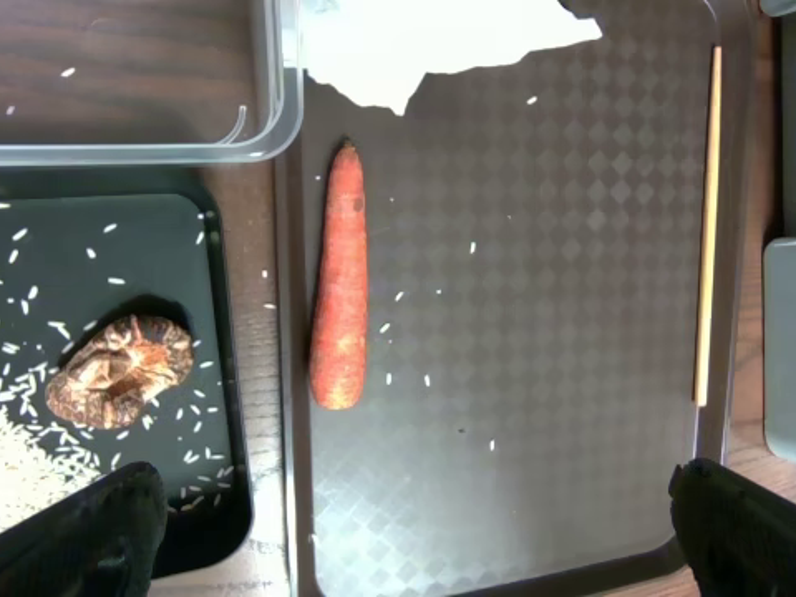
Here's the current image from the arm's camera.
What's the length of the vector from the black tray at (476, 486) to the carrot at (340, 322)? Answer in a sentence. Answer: Between the black tray at (476, 486) and the carrot at (340, 322), the distance is 14 cm.
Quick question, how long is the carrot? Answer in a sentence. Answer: Judging from the image, the carrot is about 14 cm long.
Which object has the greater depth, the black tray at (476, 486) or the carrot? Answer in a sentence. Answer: Checking the black tray at (476, 486) against the carrot, the farther from the camera turns out to be the black tray.
